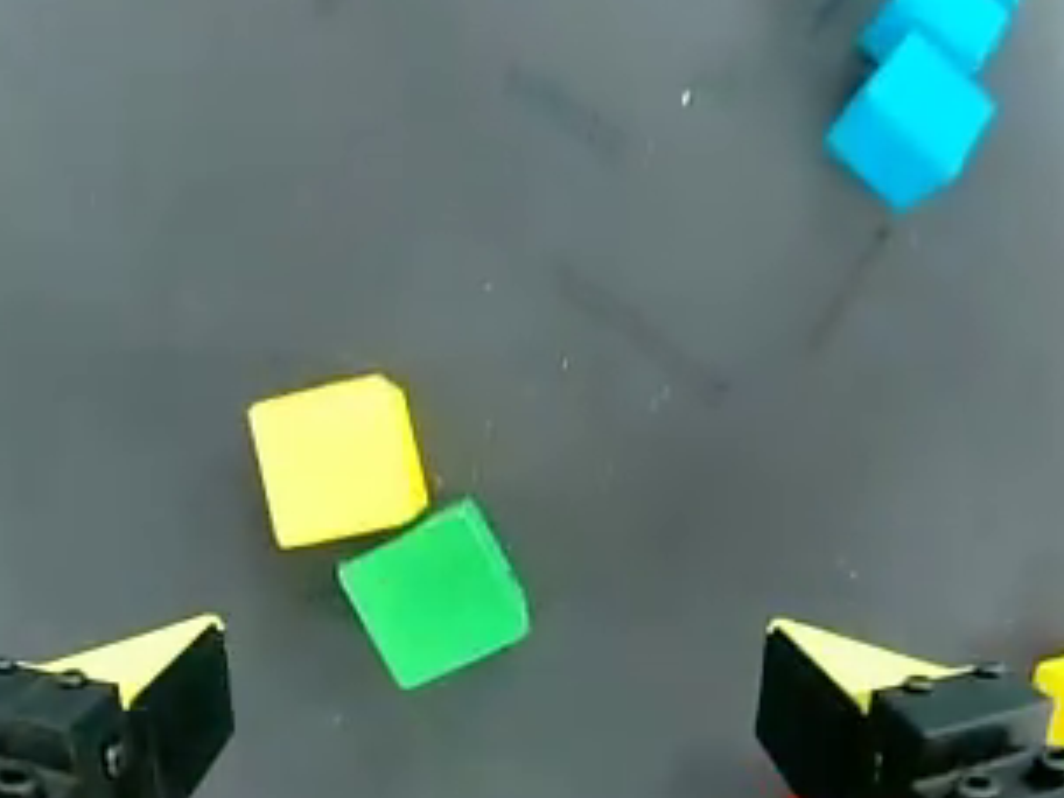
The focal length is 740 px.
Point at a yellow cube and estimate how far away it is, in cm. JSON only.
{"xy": [337, 453], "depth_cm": 14.8}
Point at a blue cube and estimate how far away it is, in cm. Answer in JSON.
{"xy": [915, 120], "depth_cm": 15.0}
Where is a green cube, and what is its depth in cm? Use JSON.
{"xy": [439, 600], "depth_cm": 14.4}
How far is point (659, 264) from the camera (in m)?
0.179
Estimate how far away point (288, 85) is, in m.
0.188
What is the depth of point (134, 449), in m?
0.179
